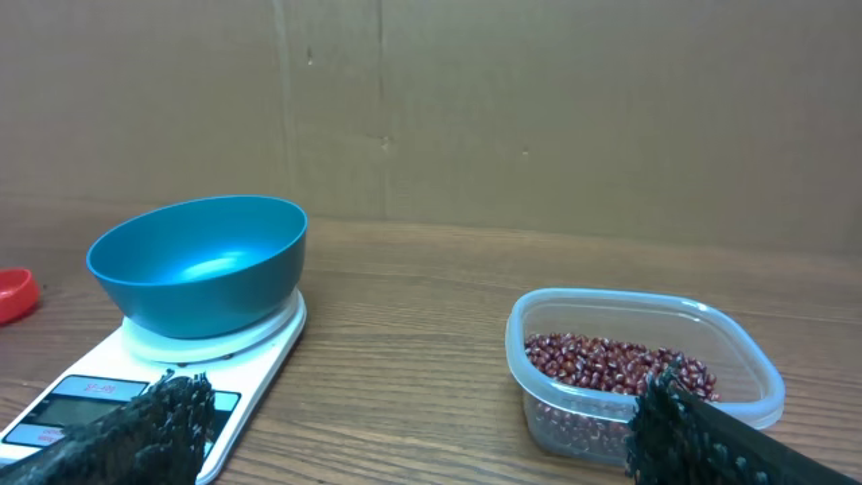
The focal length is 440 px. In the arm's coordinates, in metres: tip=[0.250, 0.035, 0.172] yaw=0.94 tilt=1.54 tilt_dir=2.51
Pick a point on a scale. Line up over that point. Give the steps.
Scale: pixel (121, 368)
Where the gripper would land: below the picture
Gap right in the picture ≈ -0.233 m
Gap up in the picture ≈ 0.182 m
Picture right, in the arm's axes = (cos(yaw), sin(yaw)) = (cos(0.94), sin(0.94)) = (0.590, 0.808)
Picture up, in the arm's axes = (-sin(yaw), cos(yaw)) = (-0.808, 0.590)
Move = gap right · picture right + gap up · picture up = -0.233 · (0.590, 0.808) + 0.182 · (-0.808, 0.590) = (-0.285, -0.081) m
Target = tip + move = (0.250, 0.035) + (-0.285, -0.081) = (-0.035, -0.046) m
Distance to move = √((-0.285)² + (-0.081)²) = 0.296 m
Lined up to begin with (within 0.02 m)? 0.296 ≥ 0.02, so no
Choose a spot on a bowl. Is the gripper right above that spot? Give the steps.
Bowl: pixel (195, 267)
Where the gripper would land: below the picture
Gap right in the picture ≈ -0.226 m
Gap up in the picture ≈ 0.296 m
Picture right, in the arm's axes = (cos(yaw), sin(yaw)) = (cos(0.94), sin(0.94)) = (0.590, 0.808)
Picture up, in the arm's axes = (-sin(yaw), cos(yaw)) = (-0.808, 0.590)
Move = gap right · picture right + gap up · picture up = -0.226 · (0.590, 0.808) + 0.296 · (-0.808, 0.590) = (-0.373, -0.008) m
Target = tip + move = (0.250, 0.035) + (-0.373, -0.008) = (-0.123, 0.027) m
Distance to move = √((-0.373)² + (-0.008)²) = 0.373 m
Lined up (within 0.02 m)? 0.373 ≥ 0.02, so no
